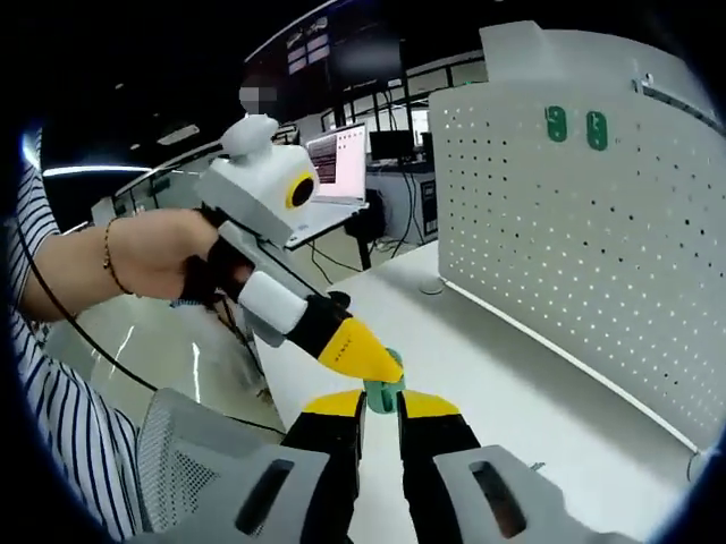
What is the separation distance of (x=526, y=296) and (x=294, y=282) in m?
0.338

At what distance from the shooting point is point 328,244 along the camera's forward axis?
8.909 ft

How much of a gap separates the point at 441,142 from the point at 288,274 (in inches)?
13.91

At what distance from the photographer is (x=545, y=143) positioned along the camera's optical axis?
0.655 feet

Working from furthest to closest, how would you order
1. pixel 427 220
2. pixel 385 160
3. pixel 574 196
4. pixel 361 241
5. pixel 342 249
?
1. pixel 385 160
2. pixel 342 249
3. pixel 427 220
4. pixel 361 241
5. pixel 574 196

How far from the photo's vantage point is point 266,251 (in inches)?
5.91

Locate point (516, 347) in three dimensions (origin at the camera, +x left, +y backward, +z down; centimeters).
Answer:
(-21.5, -31.6, 10.7)

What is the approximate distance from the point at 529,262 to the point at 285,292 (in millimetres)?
322

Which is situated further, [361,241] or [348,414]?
[361,241]

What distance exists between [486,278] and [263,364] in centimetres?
40.4

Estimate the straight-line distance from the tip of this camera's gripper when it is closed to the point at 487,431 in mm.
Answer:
194

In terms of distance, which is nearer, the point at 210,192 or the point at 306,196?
the point at 210,192

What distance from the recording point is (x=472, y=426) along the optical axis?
230mm

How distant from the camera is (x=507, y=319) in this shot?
36.8 cm

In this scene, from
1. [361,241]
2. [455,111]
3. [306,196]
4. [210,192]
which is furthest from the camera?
[361,241]

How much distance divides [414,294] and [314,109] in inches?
21.53

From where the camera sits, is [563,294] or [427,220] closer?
[563,294]

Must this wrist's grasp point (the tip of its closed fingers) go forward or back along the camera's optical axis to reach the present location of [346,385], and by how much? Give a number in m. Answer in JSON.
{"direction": "forward", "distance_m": 0.181}

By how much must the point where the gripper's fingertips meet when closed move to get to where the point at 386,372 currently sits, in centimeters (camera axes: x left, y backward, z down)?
(0.7, 0.8, -0.6)

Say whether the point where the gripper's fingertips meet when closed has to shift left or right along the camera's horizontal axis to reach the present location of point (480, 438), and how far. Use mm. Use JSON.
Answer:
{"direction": "right", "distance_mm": 108}

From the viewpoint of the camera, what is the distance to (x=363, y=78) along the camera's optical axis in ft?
1.326

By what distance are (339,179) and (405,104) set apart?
4.187 meters

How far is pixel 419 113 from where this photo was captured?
3.602m

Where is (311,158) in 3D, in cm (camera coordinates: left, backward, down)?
(23.7, -76.0, -43.2)

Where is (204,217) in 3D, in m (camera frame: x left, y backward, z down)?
(0.102, -0.111, -0.036)

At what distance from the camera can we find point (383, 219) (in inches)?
102.69

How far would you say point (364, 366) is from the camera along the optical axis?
115 millimetres
